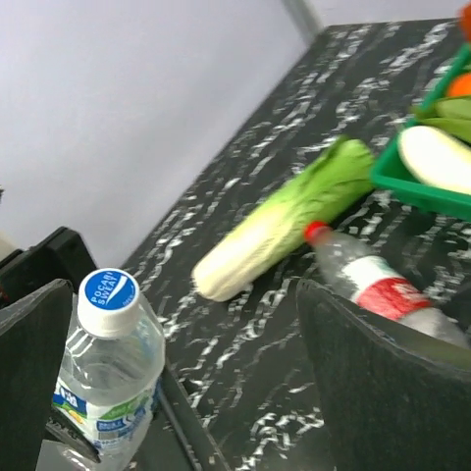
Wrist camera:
Which side of the white cap @ (109, 309), left or right in the image, would need padding to protect it from a sideways knock against the red cap @ (316, 226)?
[a] right [b] left
a
Does reaching the white cap @ (109, 309) with the camera take a longer move than reaching the red cap @ (316, 226)?
[a] no [b] yes
a
If I want to set a napkin beside the white cap @ (109, 309) on the side facing the red cap @ (316, 226), which side of the white cap @ (109, 309) is that in the image, left or right?
[a] left [b] right
b
